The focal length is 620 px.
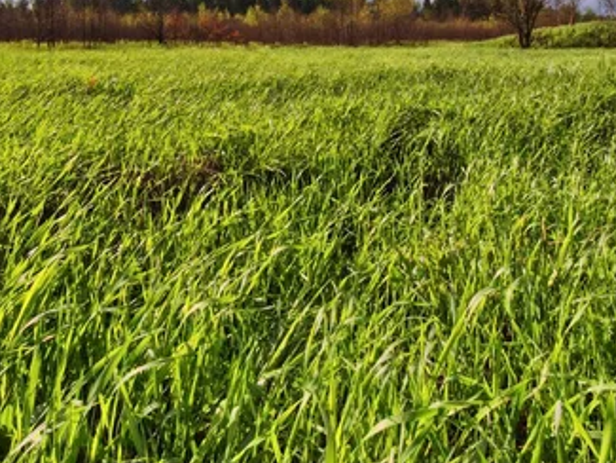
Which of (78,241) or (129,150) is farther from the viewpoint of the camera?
(129,150)

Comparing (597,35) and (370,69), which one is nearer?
(370,69)

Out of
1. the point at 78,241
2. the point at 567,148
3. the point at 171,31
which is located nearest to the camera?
the point at 78,241

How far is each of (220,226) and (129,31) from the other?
44.0 m

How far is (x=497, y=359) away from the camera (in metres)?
1.59

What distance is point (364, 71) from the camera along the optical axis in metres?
10.3

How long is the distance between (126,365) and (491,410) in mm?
819

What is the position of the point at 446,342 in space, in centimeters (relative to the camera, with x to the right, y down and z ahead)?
(32, 26, 149)

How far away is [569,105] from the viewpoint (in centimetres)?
565

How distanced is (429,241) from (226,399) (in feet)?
4.58

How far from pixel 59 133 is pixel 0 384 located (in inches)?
103

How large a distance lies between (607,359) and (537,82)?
7.40 meters

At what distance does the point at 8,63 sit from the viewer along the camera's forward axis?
10.8 meters

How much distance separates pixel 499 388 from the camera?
150 centimetres

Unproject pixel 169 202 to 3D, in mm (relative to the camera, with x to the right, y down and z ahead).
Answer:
(-705, -151, 3093)

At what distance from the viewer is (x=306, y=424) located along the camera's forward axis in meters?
1.30

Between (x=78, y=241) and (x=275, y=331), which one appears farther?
(x=78, y=241)

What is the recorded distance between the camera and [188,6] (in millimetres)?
75159

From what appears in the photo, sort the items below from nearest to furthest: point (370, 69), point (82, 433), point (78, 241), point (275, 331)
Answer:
point (82, 433)
point (275, 331)
point (78, 241)
point (370, 69)

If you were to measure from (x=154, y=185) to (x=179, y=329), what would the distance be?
169 cm

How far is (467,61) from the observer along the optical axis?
14.4 metres

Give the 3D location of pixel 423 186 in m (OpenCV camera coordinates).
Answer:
(0.62, -0.24, 3.37)

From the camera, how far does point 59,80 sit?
7.36 m
